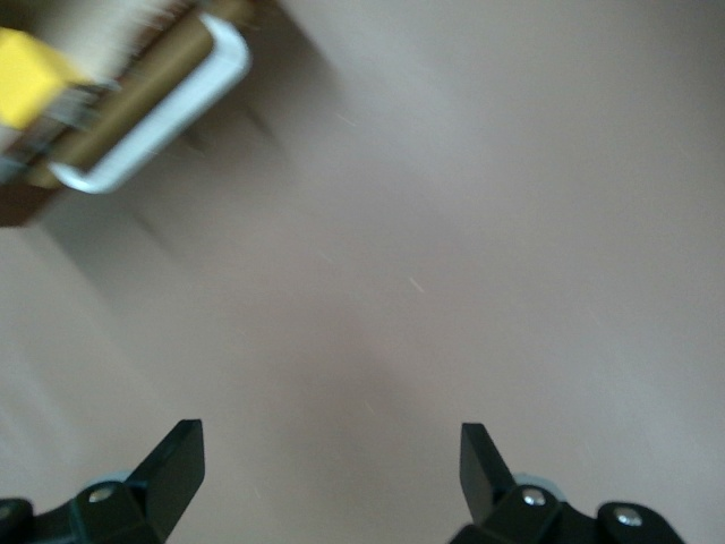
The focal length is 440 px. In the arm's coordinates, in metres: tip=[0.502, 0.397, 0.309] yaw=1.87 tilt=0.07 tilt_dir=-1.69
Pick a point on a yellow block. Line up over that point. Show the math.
Yellow block: pixel (36, 73)
Where the gripper would land: (372, 303)
Gap right in the picture ≈ -0.220 m
Gap up in the picture ≈ 0.187 m
Picture right, in the arm's axes = (cos(yaw), sin(yaw)) = (cos(1.87), sin(1.87)) = (-0.295, 0.956)
Picture up, in the arm's axes = (-sin(yaw), cos(yaw)) = (-0.956, -0.295)
Move = gap right * picture right + gap up * picture up = -0.220 * (-0.295, 0.956) + 0.187 * (-0.956, -0.295) = (-0.114, -0.265) m
Goal = tip + move = (0.502, 0.397) + (-0.114, -0.265) = (0.388, 0.132) m
Length of the move = sqrt((-0.114)^2 + (-0.265)^2) = 0.288 m
Lined up to begin with (within 0.02 m)? 0.288 >= 0.02, so no
